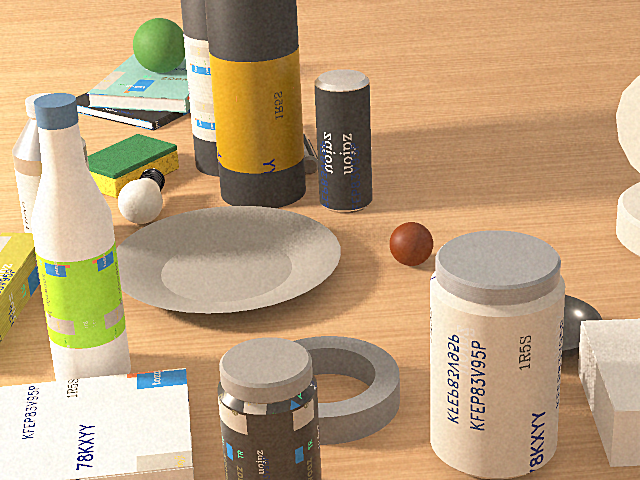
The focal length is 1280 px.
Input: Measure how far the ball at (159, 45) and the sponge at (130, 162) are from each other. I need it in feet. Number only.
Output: 0.8
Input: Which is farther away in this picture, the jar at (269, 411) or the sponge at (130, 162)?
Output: sponge
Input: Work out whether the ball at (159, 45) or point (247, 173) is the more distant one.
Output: ball at (159, 45)
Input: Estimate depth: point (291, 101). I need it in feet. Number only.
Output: 4.1
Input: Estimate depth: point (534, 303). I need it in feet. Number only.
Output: 2.7
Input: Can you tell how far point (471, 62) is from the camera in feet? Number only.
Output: 5.4
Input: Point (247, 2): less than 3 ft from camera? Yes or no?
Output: No
